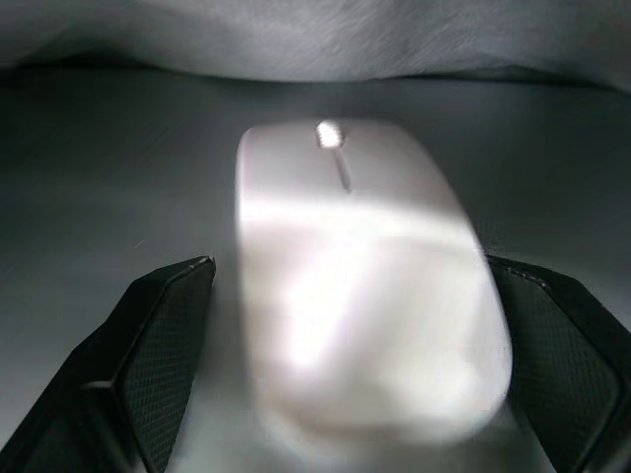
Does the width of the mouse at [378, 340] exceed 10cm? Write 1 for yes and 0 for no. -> 0
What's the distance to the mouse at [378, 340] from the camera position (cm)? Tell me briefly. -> Somewhere near 7.6cm.
